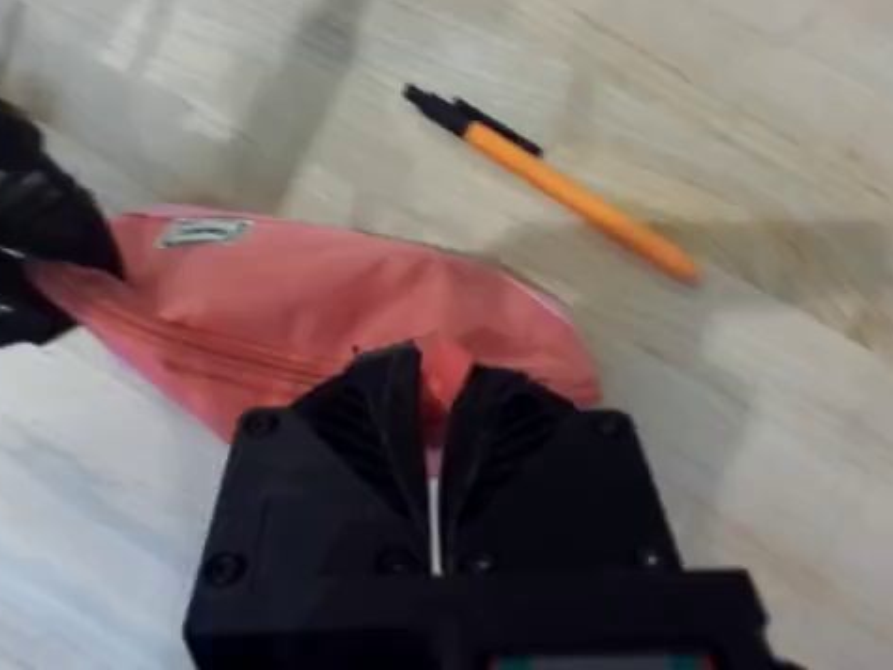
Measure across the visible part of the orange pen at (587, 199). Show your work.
Physical size: about 14.6 cm
Endpoints: (410, 85), (699, 272)
Size in the image = sqrt((699 - 410)^2 + (272 - 85)^2) = 344 px
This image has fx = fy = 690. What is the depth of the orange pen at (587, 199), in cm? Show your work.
Depth = focal length * physical size / size in the image = 690 * 14.6 / 344 = 29.3 cm
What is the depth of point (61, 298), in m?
0.24
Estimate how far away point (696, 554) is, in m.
0.30
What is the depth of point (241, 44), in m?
0.31
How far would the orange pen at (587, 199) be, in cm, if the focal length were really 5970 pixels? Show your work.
Depth = focal length * physical size / size in the image = 5970 * 14.6 / 344 = 253.4 cm
